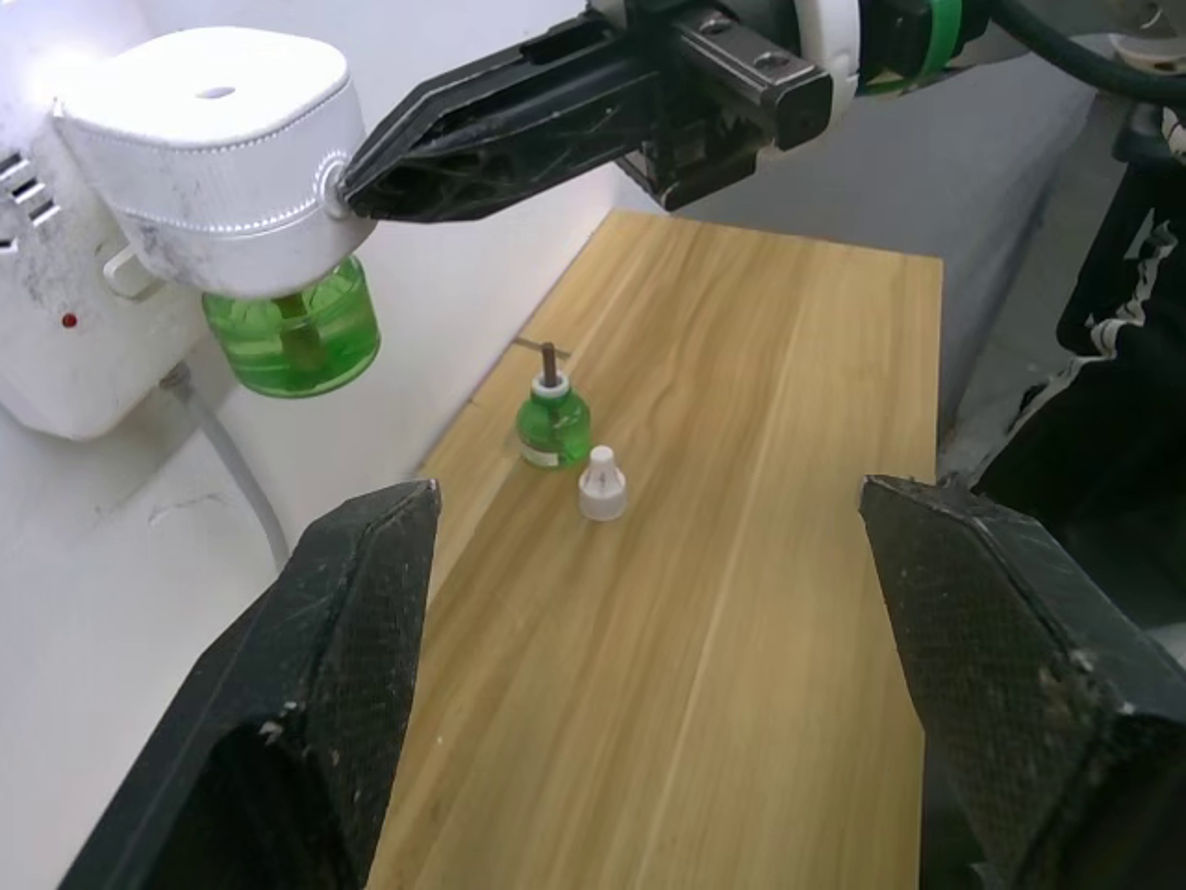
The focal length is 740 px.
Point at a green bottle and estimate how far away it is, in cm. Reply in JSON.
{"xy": [553, 418], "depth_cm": 42.7}
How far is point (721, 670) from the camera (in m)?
0.342
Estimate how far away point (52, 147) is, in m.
0.170
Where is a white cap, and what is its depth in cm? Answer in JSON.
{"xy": [603, 483], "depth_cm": 40.4}
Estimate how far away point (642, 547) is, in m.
0.397
